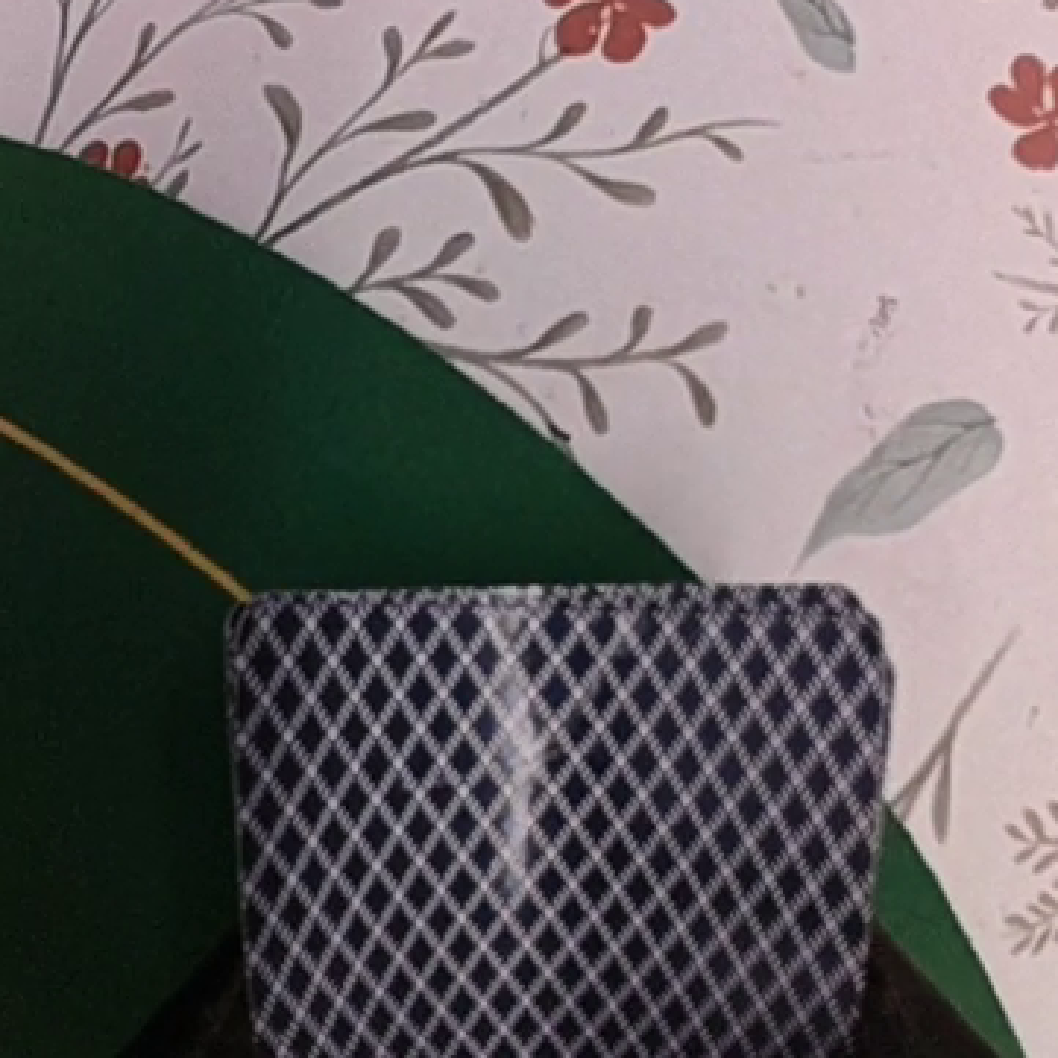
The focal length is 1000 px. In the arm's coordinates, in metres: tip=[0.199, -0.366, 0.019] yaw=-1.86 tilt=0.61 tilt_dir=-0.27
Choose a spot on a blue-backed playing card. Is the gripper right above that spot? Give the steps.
Blue-backed playing card: at (558, 898)
Where the gripper would land: (559, 964)
Gap right in the picture ≈ 0.000 m
Gap up in the picture ≈ 0.013 m
Picture right, in the arm's axes = (cos(yaw), sin(yaw)) = (cos(-1.86), sin(-1.86)) = (-0.285, -0.958)
Picture up, in the arm's axes = (-sin(yaw), cos(yaw)) = (0.958, -0.285)
Move = gap right × picture right + gap up × picture up = 0.000 × (-0.285, -0.958) + 0.013 × (0.958, -0.285) = (0.012, -0.004) m
New position = tip + move = (0.199, -0.366) + (0.012, -0.004) = (0.211, -0.370) m
Length of the move = √(0.012² + (-0.004)²) = 0.013 m
Lined up (within 0.02 m)? 0.013 < 0.02, so yes
